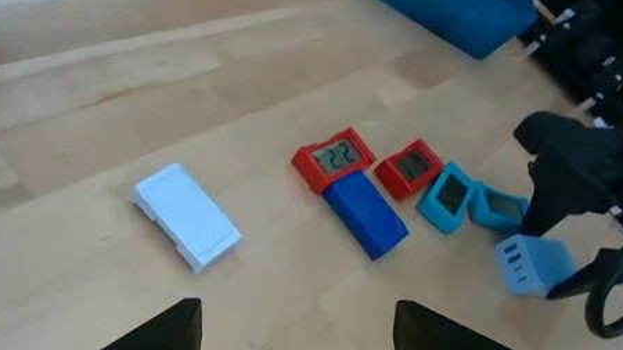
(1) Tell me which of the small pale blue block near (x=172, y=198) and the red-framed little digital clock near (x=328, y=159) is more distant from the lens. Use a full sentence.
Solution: Comparing the small pale blue block near (x=172, y=198) with the red-framed little digital clock near (x=328, y=159), the object at greater depth is the red-framed little digital clock.
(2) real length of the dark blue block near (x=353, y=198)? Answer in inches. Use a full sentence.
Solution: Lengthwise, the dark blue block near (x=353, y=198) comes in at around 2.4 inches.
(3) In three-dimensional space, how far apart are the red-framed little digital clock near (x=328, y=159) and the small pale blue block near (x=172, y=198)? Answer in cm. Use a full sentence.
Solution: The real-world distance between the red-framed little digital clock near (x=328, y=159) and the small pale blue block near (x=172, y=198) is approximately 13.2 centimeters.
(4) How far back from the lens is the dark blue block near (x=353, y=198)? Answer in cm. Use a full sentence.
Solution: Looking through the camera, the dark blue block near (x=353, y=198) is about 32.8 centimeters away.
